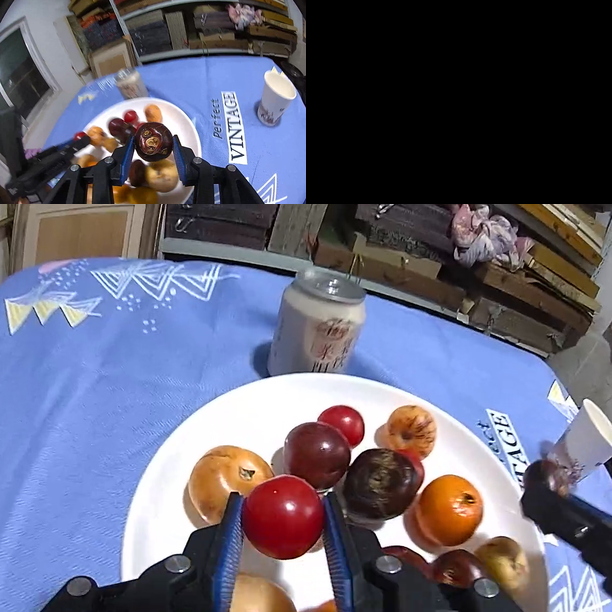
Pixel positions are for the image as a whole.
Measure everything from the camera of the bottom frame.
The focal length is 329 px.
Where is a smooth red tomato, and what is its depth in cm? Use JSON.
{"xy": [284, 516], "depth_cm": 10.5}
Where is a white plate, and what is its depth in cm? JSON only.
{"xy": [158, 497], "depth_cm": 14.8}
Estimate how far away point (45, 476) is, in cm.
16.5
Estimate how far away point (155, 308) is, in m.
0.305
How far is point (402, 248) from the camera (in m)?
1.001
